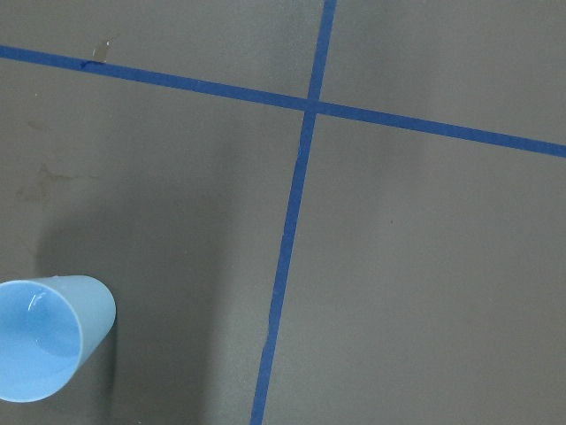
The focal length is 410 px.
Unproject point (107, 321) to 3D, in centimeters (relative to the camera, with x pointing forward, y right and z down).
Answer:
(31.4, -13.5, 8.5)

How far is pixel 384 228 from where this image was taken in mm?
346

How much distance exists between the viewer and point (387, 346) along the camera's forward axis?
1.137 feet

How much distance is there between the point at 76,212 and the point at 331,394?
0.262m

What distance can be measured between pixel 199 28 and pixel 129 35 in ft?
0.191

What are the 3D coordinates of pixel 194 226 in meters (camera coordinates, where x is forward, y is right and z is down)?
(0.341, -0.074, 0.013)

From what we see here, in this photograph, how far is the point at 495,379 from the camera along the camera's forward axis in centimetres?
34.9

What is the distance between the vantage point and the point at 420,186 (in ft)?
1.138

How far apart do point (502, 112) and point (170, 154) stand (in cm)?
28.5

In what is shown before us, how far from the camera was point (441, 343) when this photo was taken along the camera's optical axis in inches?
13.70

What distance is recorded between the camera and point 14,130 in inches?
13.24

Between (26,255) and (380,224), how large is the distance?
11.70 inches

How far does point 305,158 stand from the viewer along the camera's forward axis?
13.54 inches

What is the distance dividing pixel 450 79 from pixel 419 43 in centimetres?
4.0

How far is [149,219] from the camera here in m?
0.340

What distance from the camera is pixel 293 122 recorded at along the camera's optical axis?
1.126 ft

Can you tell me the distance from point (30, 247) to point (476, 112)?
391 mm

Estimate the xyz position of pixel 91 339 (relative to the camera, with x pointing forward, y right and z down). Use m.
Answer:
(0.275, -0.129, 0.087)
